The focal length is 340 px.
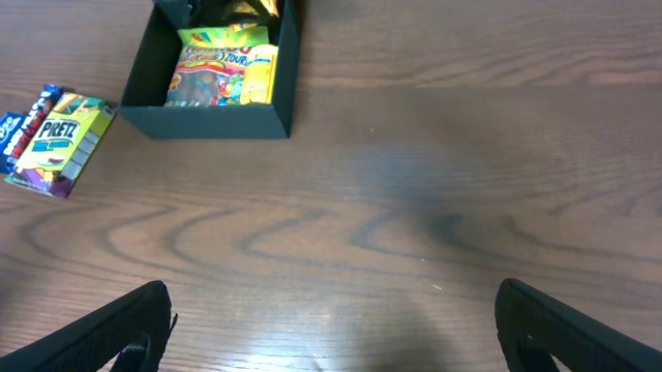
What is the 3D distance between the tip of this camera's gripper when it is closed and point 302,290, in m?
0.297

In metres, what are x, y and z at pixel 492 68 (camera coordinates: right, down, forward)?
(0.227, -0.159, 0.459)

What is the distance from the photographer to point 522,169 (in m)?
0.401

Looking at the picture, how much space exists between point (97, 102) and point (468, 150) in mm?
516

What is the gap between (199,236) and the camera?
0.415 meters

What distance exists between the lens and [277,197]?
422 mm

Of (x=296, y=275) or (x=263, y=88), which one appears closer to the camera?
(x=296, y=275)

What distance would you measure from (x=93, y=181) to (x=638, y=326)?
66.1cm

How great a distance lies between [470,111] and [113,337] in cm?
45.3

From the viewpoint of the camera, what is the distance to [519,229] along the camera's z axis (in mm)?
375

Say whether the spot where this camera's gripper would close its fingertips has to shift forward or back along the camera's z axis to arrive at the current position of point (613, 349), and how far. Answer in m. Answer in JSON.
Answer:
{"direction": "back", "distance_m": 0.037}

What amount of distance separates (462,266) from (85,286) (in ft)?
1.472

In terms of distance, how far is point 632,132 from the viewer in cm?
40.2

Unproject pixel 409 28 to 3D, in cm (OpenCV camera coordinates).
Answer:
(12.1, -23.4, 50.1)

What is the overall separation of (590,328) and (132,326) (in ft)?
0.321

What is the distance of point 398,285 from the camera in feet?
1.208

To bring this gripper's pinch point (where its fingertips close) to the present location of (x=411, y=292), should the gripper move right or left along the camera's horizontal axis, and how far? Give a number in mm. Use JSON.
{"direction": "right", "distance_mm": 90}

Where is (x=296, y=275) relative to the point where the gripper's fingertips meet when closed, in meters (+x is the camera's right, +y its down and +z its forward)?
(-0.036, 0.069, 0.290)

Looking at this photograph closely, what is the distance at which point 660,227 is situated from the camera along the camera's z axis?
1.181 ft

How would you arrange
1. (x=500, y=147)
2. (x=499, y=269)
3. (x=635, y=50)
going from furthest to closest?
(x=635, y=50) → (x=500, y=147) → (x=499, y=269)

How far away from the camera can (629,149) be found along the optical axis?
395mm

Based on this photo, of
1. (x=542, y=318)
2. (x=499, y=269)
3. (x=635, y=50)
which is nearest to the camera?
(x=542, y=318)

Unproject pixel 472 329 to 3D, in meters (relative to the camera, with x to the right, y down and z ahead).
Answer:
(0.149, 0.150, 0.344)

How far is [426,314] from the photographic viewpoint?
0.354 m

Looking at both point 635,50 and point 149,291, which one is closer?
point 149,291

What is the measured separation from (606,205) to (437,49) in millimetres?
289

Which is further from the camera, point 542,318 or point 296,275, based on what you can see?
point 296,275
